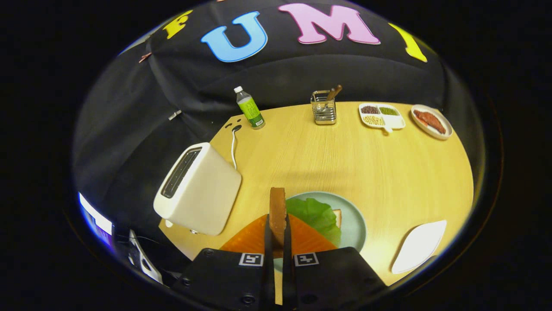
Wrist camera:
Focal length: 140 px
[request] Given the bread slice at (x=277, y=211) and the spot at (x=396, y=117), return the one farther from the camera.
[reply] The spot at (x=396, y=117)
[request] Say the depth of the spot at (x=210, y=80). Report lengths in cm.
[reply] 59.4 cm
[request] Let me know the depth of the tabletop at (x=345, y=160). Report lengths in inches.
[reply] 12.9 in
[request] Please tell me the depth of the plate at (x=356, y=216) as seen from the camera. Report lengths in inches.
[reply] 8.3 in
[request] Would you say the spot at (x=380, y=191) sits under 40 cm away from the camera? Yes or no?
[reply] Yes
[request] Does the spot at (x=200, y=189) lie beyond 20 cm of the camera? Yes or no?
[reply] Yes
